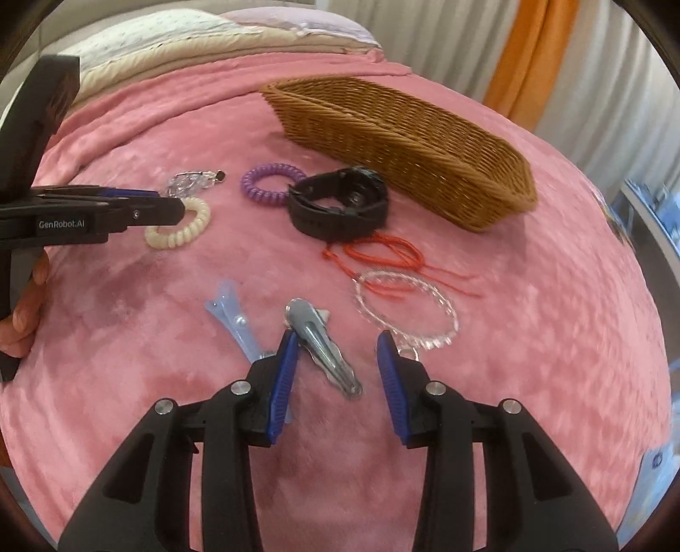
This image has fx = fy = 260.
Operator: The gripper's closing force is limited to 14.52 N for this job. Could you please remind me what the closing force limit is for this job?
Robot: 14.52 N
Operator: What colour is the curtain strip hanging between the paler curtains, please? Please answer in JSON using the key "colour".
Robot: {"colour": "orange"}
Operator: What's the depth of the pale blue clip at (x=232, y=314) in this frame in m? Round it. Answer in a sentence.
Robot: The pale blue clip at (x=232, y=314) sits about 0.13 metres away.
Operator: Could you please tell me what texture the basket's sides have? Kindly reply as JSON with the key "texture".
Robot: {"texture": "woven"}
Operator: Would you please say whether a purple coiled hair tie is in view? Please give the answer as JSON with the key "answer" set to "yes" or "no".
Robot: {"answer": "yes"}
